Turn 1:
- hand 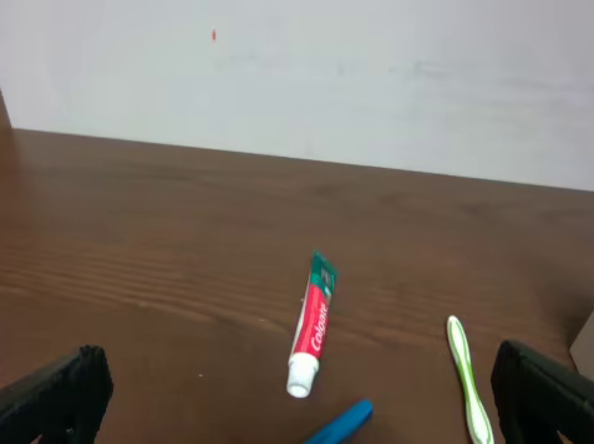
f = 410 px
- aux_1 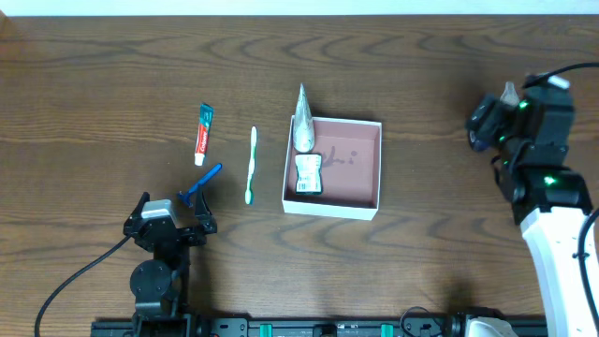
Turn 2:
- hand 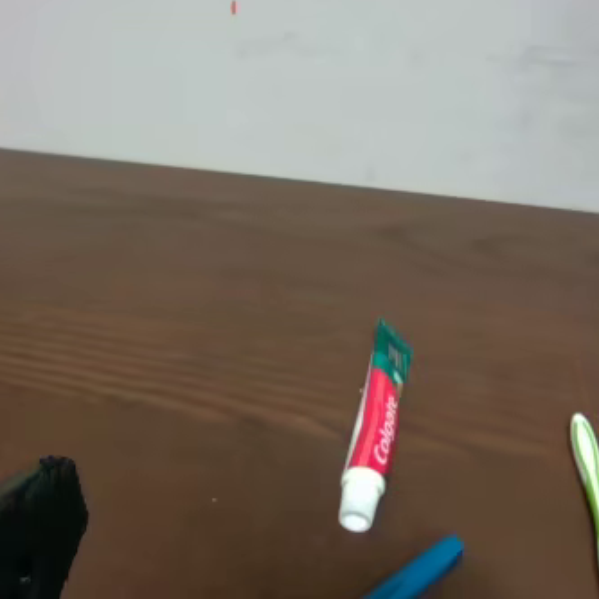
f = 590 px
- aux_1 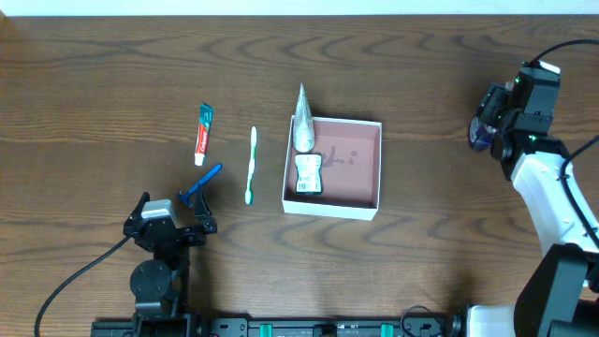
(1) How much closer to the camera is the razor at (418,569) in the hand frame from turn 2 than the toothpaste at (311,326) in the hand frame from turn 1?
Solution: 5.8 centimeters.
